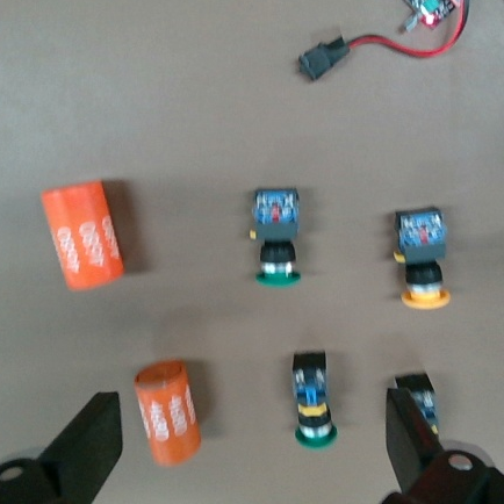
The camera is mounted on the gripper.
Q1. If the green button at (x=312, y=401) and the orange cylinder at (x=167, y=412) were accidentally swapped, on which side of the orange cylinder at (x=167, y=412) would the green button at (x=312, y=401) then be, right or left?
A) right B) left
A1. B

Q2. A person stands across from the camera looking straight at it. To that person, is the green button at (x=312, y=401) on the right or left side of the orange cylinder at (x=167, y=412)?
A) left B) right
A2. A

